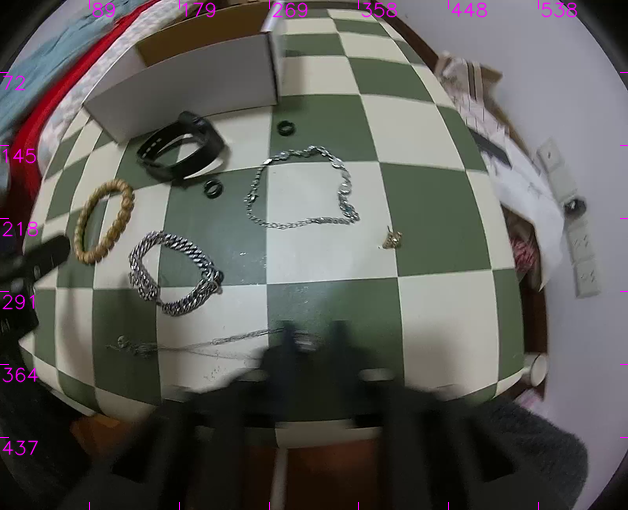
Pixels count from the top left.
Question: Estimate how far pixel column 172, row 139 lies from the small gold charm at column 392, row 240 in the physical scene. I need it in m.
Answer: 0.187

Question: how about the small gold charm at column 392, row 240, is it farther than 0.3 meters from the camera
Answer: No

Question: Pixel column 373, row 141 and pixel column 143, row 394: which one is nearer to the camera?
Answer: pixel column 143, row 394

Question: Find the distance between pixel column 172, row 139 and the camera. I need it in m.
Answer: 0.156

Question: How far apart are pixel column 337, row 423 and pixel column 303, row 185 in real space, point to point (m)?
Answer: 0.143

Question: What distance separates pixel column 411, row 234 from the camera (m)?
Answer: 0.138

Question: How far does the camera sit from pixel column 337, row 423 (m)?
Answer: 0.114

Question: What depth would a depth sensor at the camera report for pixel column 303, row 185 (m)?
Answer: 0.146

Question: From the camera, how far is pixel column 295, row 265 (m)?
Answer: 0.135

